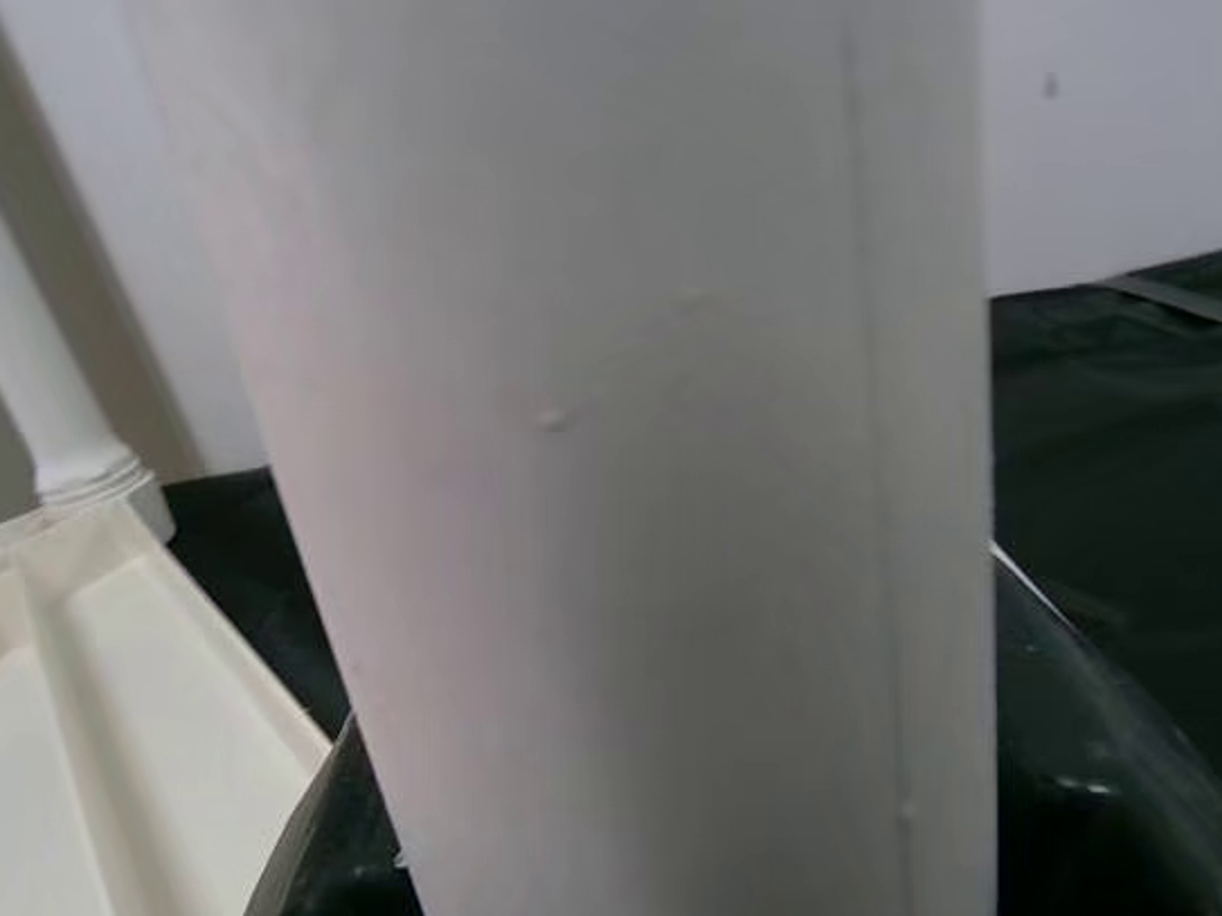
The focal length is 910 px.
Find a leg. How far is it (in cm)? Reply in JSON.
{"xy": [624, 518], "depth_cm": 5.1}
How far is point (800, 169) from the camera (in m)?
0.047
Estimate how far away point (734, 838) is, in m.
0.055
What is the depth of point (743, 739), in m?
0.055
